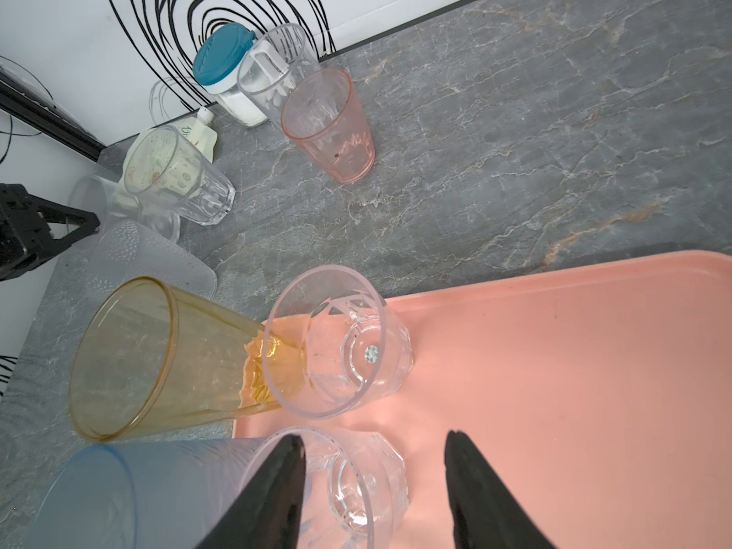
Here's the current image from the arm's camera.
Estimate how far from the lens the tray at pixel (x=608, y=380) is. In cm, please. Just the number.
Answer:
19.0
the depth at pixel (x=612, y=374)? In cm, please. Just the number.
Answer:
19.0
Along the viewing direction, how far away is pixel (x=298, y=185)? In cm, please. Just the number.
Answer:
36.7
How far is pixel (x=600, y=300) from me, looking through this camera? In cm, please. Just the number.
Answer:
20.4
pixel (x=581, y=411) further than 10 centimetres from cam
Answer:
yes
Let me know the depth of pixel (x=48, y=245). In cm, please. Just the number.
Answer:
32.1
